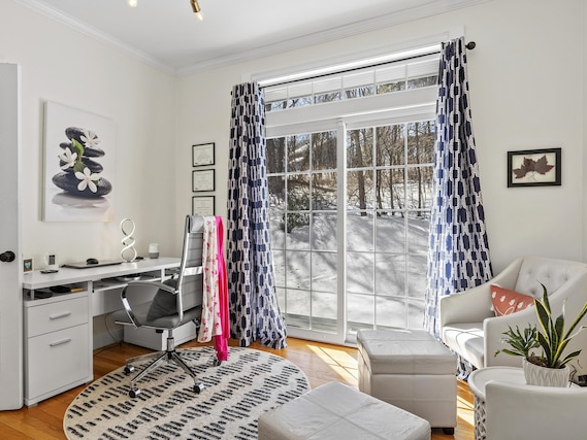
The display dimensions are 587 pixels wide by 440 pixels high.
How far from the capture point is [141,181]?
395cm

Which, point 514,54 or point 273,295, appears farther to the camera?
point 273,295

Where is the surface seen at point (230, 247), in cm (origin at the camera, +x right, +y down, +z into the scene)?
(-64, 28, 373)

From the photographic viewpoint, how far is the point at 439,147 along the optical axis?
9.64 ft

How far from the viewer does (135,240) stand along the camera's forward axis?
3894mm

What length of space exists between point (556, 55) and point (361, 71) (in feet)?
4.84

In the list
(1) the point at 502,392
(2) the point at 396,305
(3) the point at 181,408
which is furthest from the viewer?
(2) the point at 396,305

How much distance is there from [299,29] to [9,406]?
3.70m

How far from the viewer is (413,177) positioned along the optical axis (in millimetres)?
3280

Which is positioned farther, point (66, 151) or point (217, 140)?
point (217, 140)

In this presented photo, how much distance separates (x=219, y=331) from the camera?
2836 millimetres

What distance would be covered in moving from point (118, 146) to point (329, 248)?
2.37 m

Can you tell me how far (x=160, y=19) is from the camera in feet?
10.6

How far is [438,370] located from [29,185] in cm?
329

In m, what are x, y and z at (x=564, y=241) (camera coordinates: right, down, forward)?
(1.97, 0.16, 2.72)

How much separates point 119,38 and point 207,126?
3.89 ft

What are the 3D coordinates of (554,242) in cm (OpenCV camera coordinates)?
(191, 17, 274)

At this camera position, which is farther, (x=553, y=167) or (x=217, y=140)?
(x=217, y=140)

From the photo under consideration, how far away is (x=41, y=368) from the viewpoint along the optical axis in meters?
2.43

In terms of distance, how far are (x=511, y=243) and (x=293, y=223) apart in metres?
1.94

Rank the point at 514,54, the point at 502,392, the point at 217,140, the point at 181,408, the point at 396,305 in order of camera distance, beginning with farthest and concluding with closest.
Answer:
1. the point at 217,140
2. the point at 396,305
3. the point at 514,54
4. the point at 181,408
5. the point at 502,392

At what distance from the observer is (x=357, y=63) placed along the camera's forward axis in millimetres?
3418

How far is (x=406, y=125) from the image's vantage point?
3.29 metres
